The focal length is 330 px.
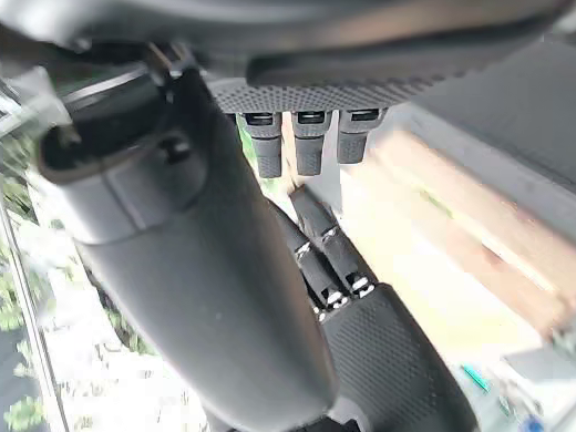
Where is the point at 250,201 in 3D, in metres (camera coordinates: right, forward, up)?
(-0.008, 0.067, 0.003)

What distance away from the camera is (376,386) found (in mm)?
207

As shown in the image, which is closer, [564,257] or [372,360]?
[372,360]

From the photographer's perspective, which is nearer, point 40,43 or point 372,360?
point 40,43

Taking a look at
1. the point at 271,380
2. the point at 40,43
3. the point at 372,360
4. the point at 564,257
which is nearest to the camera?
the point at 40,43

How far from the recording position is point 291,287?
8.3 centimetres

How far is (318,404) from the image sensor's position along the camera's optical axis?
9.6 cm

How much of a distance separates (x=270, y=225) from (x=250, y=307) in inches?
0.73

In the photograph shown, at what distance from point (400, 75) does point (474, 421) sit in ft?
0.672

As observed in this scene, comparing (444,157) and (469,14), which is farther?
(444,157)

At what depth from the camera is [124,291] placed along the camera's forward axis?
0.196ft

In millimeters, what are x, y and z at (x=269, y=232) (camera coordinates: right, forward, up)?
(-4, 75, -4)

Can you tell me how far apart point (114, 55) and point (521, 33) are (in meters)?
0.060

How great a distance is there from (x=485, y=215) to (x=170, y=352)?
544mm

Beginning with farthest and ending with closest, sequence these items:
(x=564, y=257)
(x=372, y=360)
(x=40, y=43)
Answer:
(x=564, y=257)
(x=372, y=360)
(x=40, y=43)

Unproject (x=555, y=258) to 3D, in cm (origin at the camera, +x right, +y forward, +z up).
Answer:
(35.4, 46.4, -5.6)

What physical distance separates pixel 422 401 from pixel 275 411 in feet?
0.465

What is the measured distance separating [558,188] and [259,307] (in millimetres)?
503

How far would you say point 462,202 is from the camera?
52.9 cm

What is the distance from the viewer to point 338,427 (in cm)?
20.2

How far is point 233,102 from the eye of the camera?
8.5 cm

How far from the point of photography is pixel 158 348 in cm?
7.0

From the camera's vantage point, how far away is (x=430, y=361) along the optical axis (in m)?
0.199
